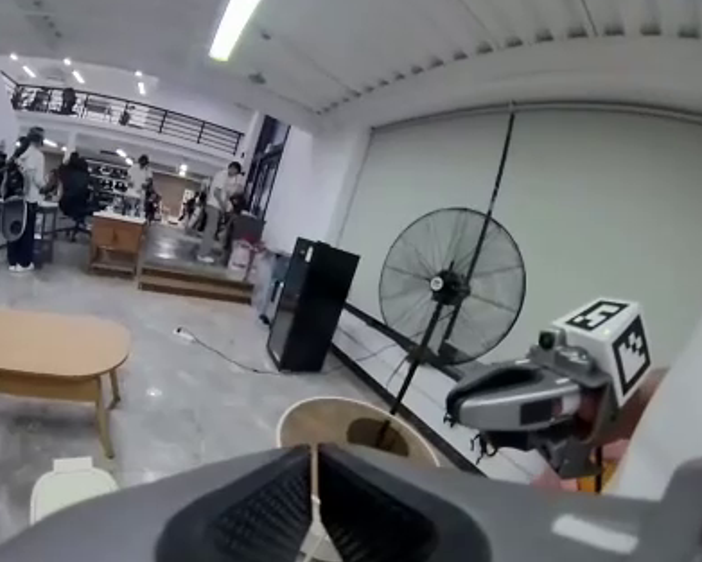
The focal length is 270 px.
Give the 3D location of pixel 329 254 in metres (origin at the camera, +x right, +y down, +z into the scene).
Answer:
(-0.153, -0.198, 1.955)

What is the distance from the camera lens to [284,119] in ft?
11.634

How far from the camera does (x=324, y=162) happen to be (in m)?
3.602

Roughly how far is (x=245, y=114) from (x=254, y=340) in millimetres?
6658

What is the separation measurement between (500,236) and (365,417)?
3.362ft

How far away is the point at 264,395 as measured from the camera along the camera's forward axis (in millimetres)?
1596

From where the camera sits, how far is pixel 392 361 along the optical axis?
86.26 inches

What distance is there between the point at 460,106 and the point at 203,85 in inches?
120.52

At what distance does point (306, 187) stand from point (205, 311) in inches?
90.39

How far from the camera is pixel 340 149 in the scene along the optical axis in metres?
3.354

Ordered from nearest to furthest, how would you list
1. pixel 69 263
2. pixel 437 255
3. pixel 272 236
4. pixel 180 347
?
pixel 437 255 → pixel 180 347 → pixel 69 263 → pixel 272 236

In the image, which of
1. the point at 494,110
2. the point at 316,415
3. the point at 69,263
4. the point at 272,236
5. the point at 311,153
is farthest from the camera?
the point at 272,236

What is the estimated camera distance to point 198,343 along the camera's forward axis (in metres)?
1.913

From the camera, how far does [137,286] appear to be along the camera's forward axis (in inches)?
100.46

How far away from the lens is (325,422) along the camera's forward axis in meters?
1.055

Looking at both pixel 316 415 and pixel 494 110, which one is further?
pixel 494 110

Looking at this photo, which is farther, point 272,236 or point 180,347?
point 272,236

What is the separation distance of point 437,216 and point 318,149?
3.038m

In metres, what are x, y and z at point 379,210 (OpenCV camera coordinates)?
(0.313, -0.750, 2.901)

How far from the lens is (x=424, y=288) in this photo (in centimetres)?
142.1

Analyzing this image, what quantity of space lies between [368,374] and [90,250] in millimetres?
3450

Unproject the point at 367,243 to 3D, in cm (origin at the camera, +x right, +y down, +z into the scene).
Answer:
(17.9, -41.2, 296.6)

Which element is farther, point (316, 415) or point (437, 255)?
point (437, 255)
